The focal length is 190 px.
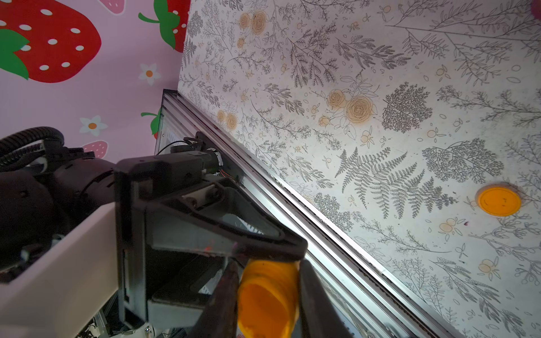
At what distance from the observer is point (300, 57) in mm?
343

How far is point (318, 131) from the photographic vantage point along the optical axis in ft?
1.134

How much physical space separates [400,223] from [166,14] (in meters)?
0.715

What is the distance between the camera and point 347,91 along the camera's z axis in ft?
1.005

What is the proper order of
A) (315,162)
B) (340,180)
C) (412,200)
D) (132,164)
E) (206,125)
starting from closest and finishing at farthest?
(132,164)
(412,200)
(340,180)
(315,162)
(206,125)

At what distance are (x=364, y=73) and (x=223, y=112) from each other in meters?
0.326

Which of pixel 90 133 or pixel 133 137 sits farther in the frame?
pixel 133 137

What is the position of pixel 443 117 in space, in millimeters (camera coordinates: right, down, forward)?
(228, -59, 244)

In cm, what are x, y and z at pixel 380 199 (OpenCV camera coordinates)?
(18.1, 5.0, 30.2)

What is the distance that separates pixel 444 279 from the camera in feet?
0.886

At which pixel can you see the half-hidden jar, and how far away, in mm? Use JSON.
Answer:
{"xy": [267, 298], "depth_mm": 79}

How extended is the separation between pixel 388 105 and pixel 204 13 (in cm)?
47.1

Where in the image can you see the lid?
[499, 202]

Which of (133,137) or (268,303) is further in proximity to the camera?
(133,137)

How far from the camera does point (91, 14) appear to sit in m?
0.424

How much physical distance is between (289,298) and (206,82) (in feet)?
1.730

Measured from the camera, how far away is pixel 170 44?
0.569 m

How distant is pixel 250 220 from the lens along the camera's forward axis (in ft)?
0.403

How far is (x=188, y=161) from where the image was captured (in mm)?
121
